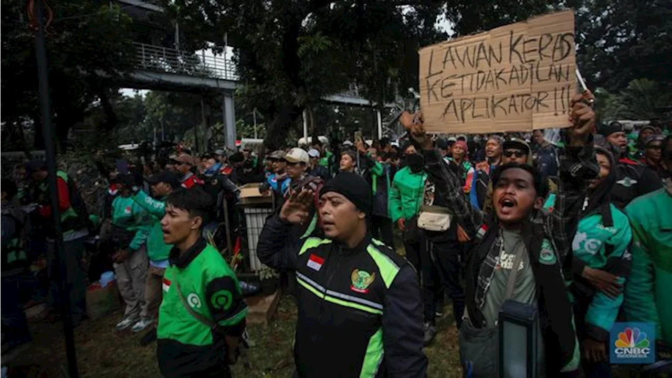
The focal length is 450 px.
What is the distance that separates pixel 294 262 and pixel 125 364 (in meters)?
3.01

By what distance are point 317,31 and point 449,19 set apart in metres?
4.32

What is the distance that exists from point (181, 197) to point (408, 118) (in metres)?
1.53

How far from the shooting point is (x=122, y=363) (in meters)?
4.60

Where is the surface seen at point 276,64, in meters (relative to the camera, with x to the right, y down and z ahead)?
(-1.63, -3.44, 12.45)

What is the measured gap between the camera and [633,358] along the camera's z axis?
241cm

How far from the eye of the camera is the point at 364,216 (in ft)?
7.11

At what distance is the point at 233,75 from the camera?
1086 inches

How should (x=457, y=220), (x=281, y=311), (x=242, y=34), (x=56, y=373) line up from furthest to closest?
(x=242, y=34) → (x=281, y=311) → (x=56, y=373) → (x=457, y=220)

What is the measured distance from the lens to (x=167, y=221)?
9.49ft

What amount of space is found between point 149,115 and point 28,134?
61165 millimetres

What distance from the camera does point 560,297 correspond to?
2.01m

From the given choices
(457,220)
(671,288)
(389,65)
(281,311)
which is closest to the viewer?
(671,288)

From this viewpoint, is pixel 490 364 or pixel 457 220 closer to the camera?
pixel 490 364

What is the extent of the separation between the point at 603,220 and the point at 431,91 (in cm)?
123

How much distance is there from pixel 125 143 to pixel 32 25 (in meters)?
41.3

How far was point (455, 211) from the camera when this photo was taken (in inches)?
114

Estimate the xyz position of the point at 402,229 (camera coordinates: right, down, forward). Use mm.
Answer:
(744, 456, 5062)

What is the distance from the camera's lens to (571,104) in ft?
7.34

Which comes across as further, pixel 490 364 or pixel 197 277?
pixel 197 277

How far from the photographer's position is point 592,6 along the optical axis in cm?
4116

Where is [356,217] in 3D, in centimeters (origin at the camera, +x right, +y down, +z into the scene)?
(10, 13, 214)

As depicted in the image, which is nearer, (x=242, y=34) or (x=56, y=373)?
(x=56, y=373)
